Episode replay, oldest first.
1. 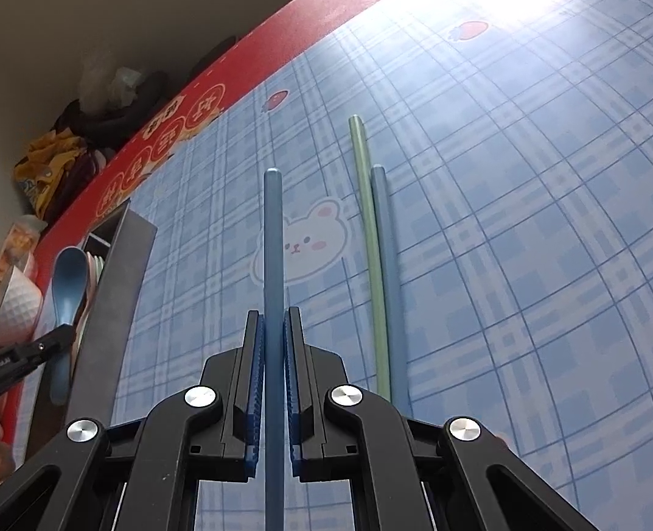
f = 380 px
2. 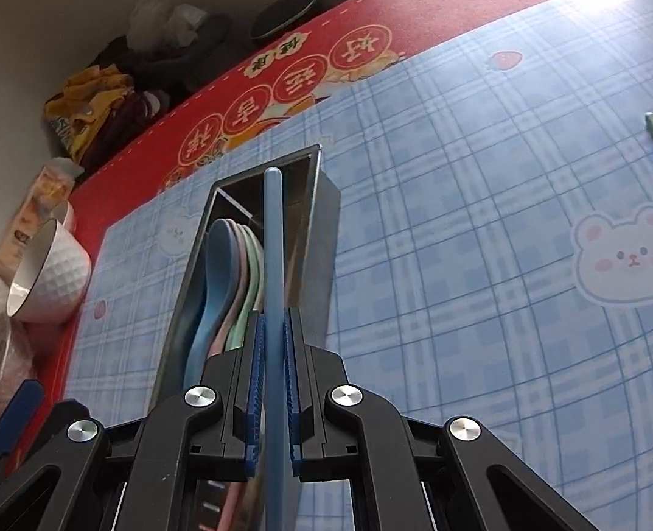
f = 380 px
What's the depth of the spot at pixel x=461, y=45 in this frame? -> 25.6 cm
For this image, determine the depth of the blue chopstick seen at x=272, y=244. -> 12.8 cm
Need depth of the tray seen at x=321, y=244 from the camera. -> 21.4 cm
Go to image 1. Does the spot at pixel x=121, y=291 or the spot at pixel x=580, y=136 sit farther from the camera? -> the spot at pixel x=121, y=291
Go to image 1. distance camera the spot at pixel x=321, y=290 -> 18.7 cm
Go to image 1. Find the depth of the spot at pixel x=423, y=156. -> 18.7 cm
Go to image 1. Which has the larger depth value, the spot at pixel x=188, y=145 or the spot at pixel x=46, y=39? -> the spot at pixel x=46, y=39
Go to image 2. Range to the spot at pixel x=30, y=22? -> 71.3 cm
